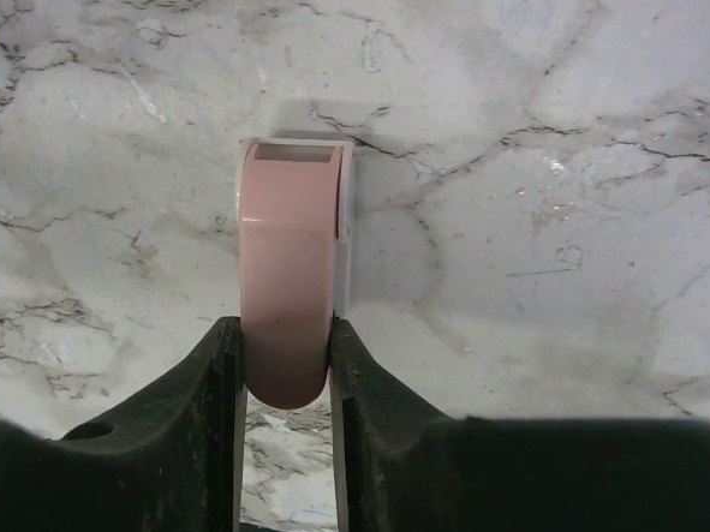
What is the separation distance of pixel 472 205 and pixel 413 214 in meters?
0.016

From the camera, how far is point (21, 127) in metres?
0.153

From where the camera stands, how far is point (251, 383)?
0.430 ft

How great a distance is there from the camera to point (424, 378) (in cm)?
18.2

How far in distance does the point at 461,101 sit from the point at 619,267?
6.5 centimetres

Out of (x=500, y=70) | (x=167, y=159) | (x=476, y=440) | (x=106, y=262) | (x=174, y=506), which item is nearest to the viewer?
(x=476, y=440)

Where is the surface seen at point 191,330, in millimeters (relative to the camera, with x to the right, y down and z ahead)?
(-60, 24, 186)

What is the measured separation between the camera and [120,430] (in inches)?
2.67

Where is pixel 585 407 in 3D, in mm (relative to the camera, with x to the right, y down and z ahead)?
(75, 47, 178)

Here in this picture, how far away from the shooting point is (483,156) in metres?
0.140

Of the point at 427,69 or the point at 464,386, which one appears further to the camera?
the point at 464,386

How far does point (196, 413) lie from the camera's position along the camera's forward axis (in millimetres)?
80

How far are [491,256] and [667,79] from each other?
59 millimetres

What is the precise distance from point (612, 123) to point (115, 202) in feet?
0.473

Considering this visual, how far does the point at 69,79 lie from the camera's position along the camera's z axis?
0.144 metres

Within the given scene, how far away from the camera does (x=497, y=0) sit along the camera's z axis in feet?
0.398

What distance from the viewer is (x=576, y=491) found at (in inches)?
1.28

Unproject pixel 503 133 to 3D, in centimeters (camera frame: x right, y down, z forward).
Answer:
(3.8, -3.4, 13.7)

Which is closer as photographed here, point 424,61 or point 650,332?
point 424,61

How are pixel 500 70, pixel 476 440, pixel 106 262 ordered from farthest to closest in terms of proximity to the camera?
pixel 106 262 > pixel 500 70 > pixel 476 440

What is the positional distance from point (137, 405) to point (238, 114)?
0.089 meters

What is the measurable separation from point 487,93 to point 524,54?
0.012m

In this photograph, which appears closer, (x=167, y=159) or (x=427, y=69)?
(x=427, y=69)
